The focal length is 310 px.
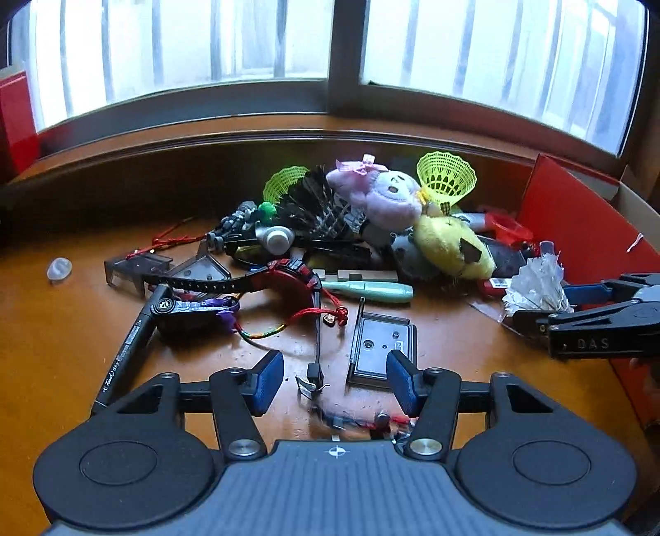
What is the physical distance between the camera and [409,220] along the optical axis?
26.5 cm

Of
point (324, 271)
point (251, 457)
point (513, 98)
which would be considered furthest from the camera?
point (513, 98)

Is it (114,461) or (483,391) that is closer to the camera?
(114,461)

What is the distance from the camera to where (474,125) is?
0.422 metres

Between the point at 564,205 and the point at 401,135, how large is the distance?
0.216 m

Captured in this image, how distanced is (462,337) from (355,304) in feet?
0.315

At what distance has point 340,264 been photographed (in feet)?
0.946

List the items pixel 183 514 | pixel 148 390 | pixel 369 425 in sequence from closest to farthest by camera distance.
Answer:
pixel 183 514 < pixel 148 390 < pixel 369 425

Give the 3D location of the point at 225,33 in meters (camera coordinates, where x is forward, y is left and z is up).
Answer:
(0.386, 0.199, 0.439)

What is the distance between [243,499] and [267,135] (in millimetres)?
352

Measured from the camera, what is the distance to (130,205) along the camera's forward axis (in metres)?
0.332

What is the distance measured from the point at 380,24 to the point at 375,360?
554 mm

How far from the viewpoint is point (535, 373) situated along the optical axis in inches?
8.51

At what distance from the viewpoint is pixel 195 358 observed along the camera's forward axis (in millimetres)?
207

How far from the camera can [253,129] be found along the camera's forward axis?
1.057ft

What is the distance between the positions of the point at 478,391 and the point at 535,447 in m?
0.040

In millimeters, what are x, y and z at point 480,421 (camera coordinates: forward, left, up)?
(184, -100, -98)

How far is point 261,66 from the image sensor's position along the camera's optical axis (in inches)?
17.45

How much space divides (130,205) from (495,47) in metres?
0.715

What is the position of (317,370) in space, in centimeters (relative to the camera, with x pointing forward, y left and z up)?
(18.5, 1.2, -5.5)

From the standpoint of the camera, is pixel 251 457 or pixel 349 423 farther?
pixel 349 423

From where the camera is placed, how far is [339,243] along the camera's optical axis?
0.958 feet

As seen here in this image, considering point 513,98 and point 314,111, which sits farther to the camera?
point 513,98
